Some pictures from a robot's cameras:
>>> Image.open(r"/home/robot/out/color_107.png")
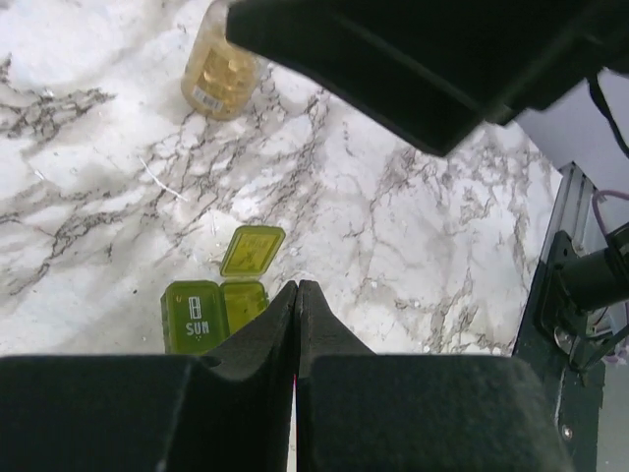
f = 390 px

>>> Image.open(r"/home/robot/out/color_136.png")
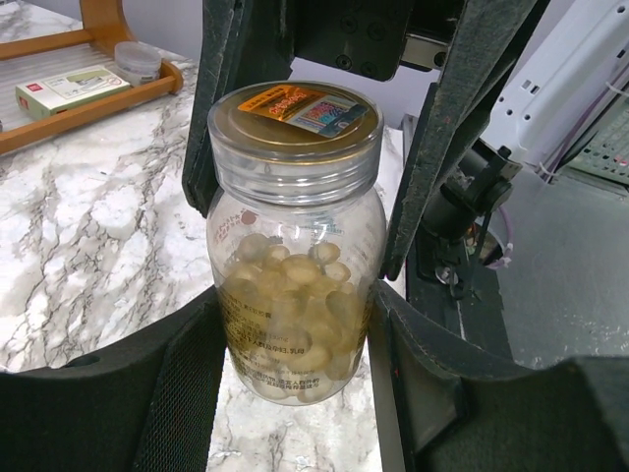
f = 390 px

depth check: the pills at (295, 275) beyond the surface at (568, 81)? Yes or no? no
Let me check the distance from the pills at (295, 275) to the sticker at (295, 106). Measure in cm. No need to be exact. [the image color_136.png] 4 cm
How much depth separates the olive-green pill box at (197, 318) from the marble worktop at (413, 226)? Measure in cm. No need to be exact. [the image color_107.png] 17 cm
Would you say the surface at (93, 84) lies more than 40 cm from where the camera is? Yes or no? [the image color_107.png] no
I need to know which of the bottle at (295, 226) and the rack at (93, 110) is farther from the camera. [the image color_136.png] the rack
